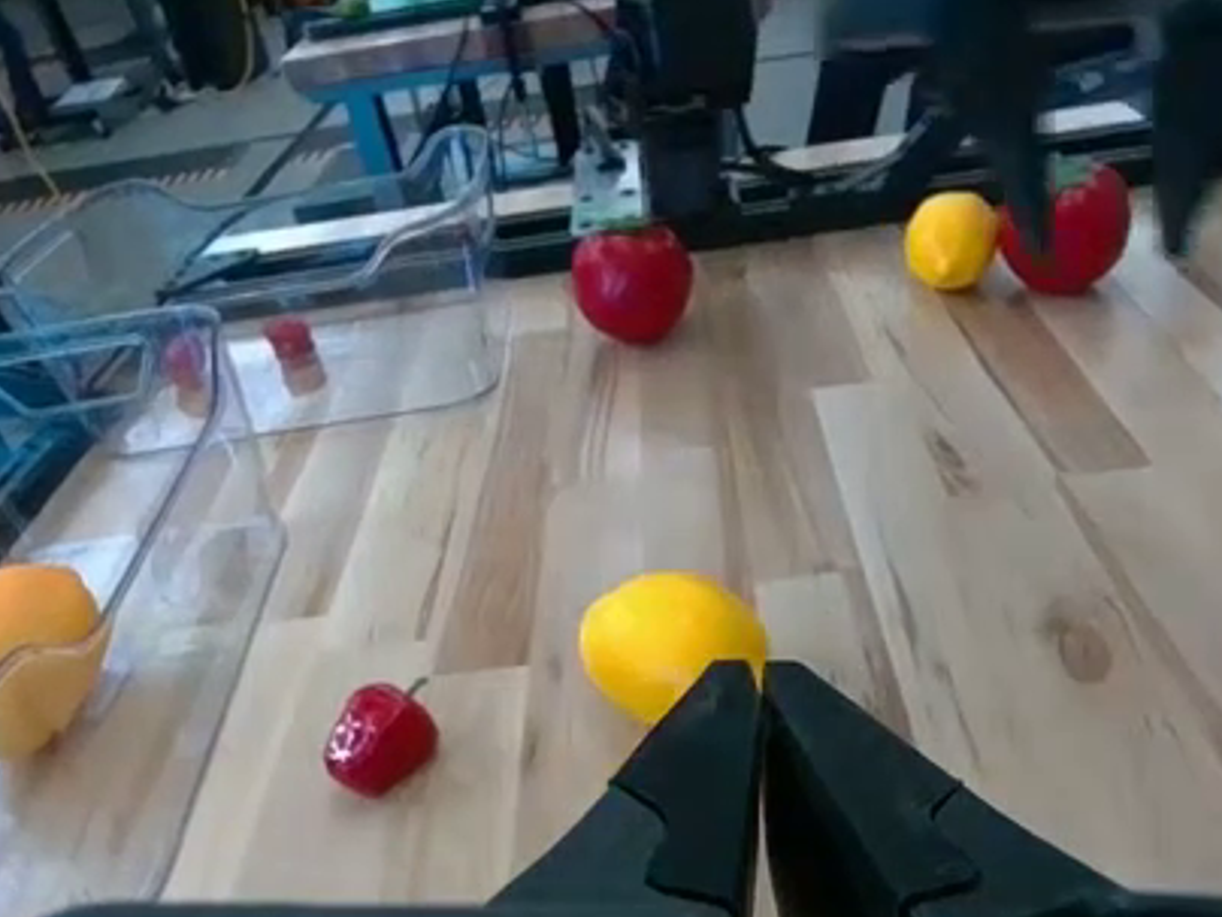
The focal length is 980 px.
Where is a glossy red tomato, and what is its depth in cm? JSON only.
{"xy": [630, 261], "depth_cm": 52.7}
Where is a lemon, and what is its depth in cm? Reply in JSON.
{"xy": [663, 624], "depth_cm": 31.4}
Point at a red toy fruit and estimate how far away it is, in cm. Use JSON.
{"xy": [382, 742], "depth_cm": 31.9}
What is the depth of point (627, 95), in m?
0.61
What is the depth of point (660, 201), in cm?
64.5
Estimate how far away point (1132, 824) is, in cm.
28.0
